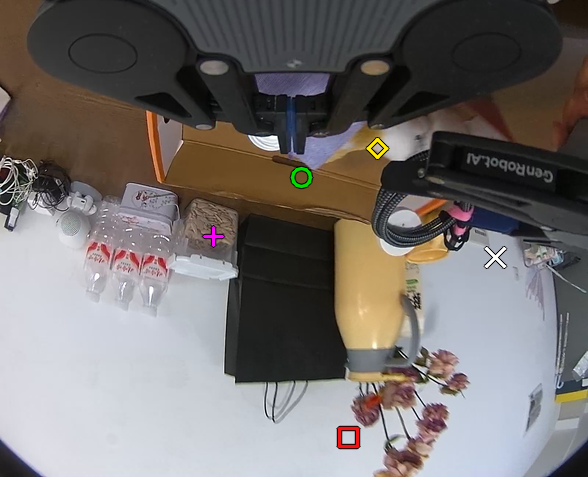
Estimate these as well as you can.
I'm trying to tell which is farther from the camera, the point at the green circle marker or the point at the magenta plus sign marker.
The point at the magenta plus sign marker.
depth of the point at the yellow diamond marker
10.1 in.
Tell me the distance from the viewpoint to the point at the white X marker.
43.9 in.
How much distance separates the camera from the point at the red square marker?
20.9 in.
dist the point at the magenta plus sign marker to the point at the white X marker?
53.8 in.
